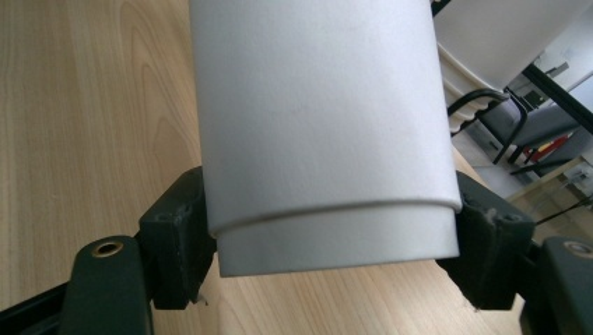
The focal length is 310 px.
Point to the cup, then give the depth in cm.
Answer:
(322,126), 6.0 cm

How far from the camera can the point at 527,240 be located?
66 millimetres

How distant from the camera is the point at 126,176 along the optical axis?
6.70 inches

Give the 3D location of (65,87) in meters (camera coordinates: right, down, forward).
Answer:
(-0.143, -0.050, 0.187)

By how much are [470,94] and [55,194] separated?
0.26 m

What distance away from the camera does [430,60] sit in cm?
7.3

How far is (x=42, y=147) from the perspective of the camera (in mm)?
157

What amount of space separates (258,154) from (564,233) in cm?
165.3

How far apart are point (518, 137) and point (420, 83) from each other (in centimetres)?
377.0

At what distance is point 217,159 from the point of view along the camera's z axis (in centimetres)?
6.8

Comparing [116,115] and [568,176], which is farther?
[568,176]

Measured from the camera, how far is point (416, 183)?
62mm

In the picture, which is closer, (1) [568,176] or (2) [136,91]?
(2) [136,91]

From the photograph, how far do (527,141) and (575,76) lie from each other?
2.32 meters

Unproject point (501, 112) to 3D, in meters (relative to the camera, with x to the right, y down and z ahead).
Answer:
(2.074, -0.554, 3.037)

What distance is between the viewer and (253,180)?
0.06 meters

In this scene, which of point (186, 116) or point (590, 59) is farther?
point (590, 59)

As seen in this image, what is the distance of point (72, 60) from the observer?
20.3 centimetres
